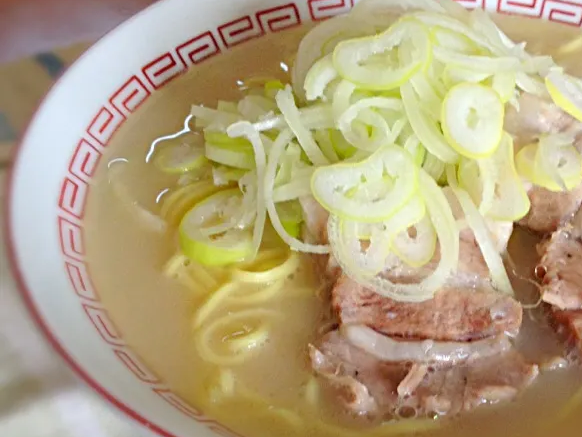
Would you say the sliced pork seen at (424, 345) is wider than 2 cm?
A: No
B: Yes
=> B
Looking at the white scallion slice seen at (485, 243), how wide is it?
=> 0.4 cm
Quick one: depth of the pork slice seen at (418, 380)?
A: 31.3 cm
B: 8.9 cm
C: 13.5 cm
D: 20.6 cm
=> A
Please estimate how far the sliced pork seen at (424, 345) lies from the pork slice seen at (418, 380).
=> 1.2 cm
